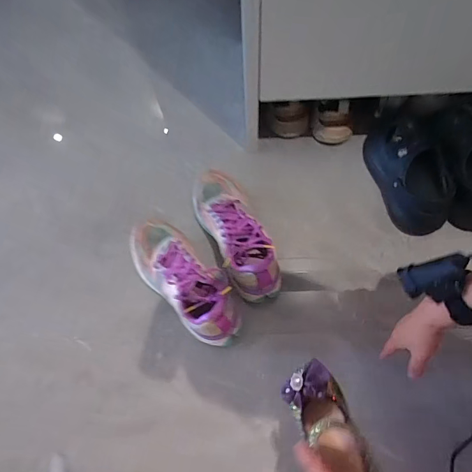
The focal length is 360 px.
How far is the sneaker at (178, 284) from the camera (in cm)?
62.0
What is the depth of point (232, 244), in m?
0.600
